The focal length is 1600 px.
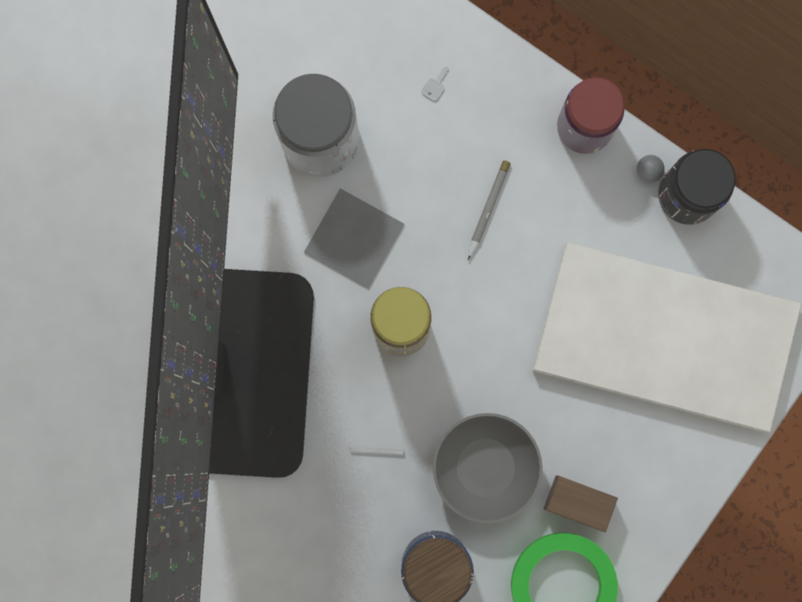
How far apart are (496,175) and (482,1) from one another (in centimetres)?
85.2

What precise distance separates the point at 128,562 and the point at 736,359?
680mm

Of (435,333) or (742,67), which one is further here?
(742,67)

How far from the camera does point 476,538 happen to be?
5.590 feet

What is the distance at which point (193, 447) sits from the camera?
143.3 centimetres

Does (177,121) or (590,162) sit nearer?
(177,121)

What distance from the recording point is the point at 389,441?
5.625ft

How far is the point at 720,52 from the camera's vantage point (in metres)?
2.249

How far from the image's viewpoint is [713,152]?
163.9cm

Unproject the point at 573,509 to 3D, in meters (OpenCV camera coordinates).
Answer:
(0.179, 0.216, 1.664)

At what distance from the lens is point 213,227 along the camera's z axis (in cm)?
148.1

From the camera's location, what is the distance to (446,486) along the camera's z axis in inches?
66.47

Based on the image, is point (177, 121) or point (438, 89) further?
point (438, 89)

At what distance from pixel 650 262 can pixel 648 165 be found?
10.6cm

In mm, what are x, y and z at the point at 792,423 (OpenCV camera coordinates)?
(599, 188, 2453)

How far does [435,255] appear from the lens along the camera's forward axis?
5.690 feet

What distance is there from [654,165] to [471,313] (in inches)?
9.92
